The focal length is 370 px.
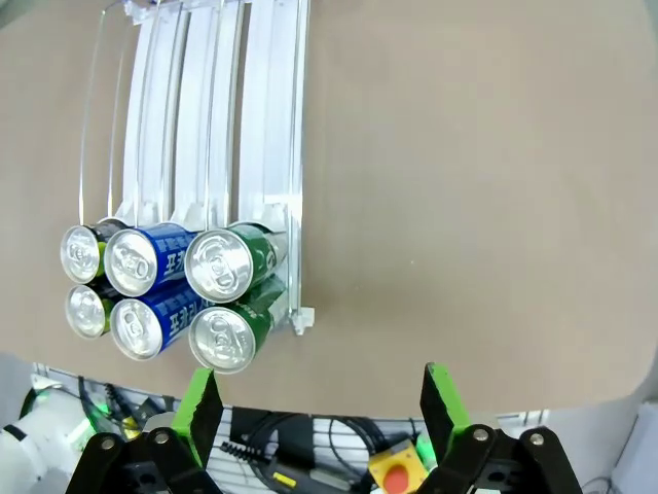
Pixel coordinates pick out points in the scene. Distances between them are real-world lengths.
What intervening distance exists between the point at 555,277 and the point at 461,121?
200mm

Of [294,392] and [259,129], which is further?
[294,392]

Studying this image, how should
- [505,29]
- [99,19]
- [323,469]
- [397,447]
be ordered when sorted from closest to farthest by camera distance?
[505,29] → [99,19] → [397,447] → [323,469]

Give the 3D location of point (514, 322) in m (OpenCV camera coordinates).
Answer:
(0.205, 0.072, 0.374)

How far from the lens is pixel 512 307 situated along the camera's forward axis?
372 millimetres

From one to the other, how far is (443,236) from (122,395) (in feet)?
2.090

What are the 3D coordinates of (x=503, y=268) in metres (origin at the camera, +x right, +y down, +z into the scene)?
(0.185, 0.011, 0.367)

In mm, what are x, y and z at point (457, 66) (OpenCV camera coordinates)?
(135, -202, 342)

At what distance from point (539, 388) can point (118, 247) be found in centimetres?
46.5

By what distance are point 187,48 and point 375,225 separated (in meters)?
0.293

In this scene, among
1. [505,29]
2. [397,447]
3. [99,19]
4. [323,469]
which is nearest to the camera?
[505,29]

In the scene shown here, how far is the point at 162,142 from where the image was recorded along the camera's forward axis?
37.4 centimetres

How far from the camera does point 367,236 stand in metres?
0.375

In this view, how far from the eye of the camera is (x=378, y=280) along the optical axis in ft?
1.247

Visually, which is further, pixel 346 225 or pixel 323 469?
pixel 323 469

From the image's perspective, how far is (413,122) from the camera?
35.5 centimetres

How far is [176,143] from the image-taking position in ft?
1.227

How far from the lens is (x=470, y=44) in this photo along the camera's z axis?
13.24 inches

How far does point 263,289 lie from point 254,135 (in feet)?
0.530

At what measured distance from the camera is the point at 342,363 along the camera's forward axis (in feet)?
1.301

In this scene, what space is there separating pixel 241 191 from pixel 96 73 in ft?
0.900

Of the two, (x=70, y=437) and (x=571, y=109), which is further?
(x=70, y=437)

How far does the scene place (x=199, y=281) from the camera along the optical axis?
0.809 ft
